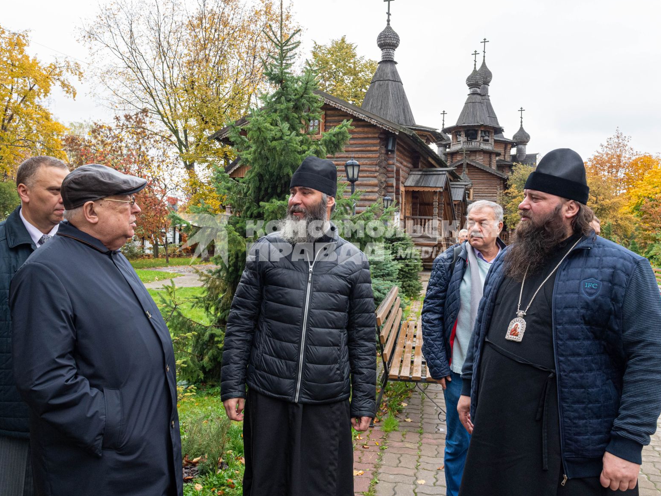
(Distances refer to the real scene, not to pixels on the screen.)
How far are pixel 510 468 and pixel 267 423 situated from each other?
1.28 m

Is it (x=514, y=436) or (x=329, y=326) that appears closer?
(x=514, y=436)

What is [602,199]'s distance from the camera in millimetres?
35598

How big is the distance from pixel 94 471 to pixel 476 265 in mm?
2635

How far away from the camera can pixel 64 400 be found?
175 cm

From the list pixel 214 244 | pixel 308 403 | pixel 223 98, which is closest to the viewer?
pixel 308 403

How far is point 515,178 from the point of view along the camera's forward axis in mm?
43745

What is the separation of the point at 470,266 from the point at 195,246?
134 inches

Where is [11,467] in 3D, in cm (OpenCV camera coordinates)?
(-150, 103, 233)

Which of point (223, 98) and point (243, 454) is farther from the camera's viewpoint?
point (223, 98)

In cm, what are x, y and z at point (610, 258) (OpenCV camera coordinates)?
(126, 5, 218)

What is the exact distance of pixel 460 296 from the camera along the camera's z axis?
11.4ft

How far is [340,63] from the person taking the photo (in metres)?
33.4

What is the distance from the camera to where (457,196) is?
2712cm

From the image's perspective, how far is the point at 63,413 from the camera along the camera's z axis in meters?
1.76

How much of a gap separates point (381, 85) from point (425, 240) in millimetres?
9441

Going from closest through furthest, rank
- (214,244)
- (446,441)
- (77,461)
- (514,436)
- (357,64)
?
(77,461), (514,436), (446,441), (214,244), (357,64)

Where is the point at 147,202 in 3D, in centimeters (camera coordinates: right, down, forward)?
(-967, -238, 2583)

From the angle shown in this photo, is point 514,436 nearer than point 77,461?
No

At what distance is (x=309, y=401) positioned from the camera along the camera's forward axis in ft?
8.87

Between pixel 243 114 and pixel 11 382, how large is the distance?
11.5ft

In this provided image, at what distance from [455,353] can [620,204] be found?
126 feet

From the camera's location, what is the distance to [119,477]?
1909mm
